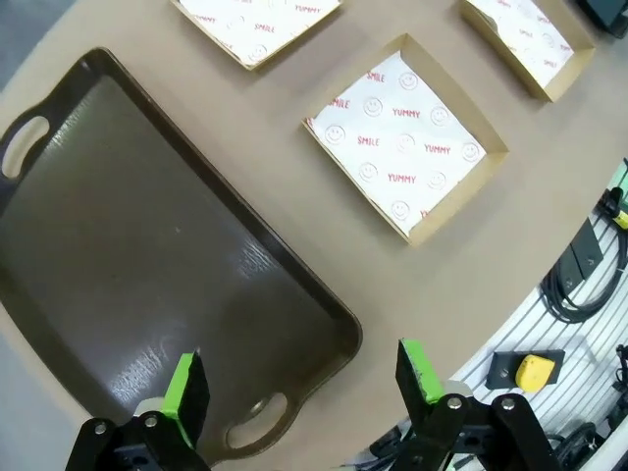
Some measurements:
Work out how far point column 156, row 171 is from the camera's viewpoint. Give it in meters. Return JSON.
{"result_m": 0.305}
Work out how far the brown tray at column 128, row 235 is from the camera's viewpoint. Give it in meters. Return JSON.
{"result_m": 0.309}
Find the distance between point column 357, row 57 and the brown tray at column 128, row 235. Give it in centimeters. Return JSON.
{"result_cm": 27.7}
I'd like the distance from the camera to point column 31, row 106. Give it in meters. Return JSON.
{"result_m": 0.299}
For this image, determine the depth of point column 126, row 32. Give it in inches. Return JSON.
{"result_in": 11.7}
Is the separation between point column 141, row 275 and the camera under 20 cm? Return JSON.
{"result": false}
